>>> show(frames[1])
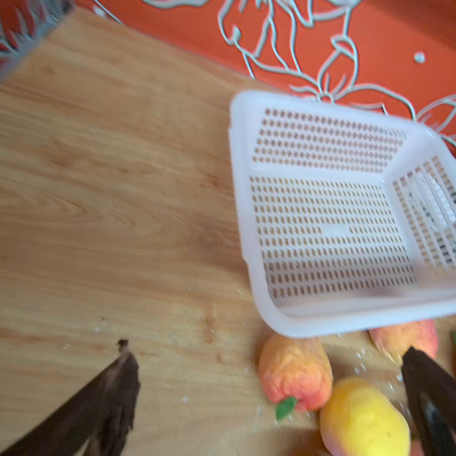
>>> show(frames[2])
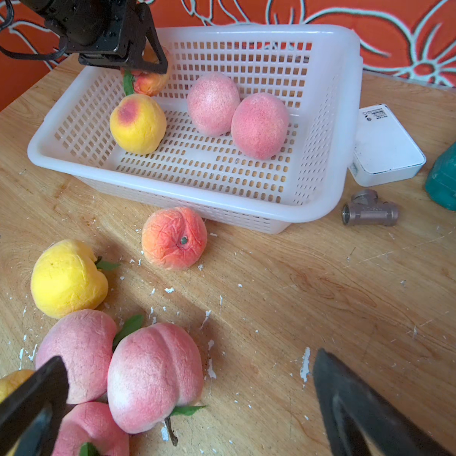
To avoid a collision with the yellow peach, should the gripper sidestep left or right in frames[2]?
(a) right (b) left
a
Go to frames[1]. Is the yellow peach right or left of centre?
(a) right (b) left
a
